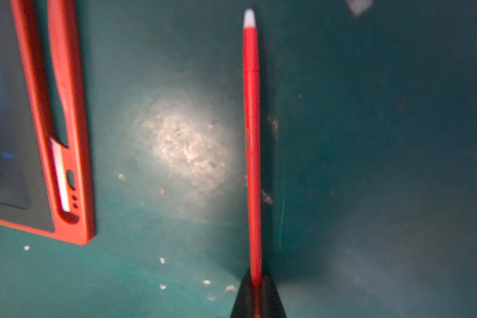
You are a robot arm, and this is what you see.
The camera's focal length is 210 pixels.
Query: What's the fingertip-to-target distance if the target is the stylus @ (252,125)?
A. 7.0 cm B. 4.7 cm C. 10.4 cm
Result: A
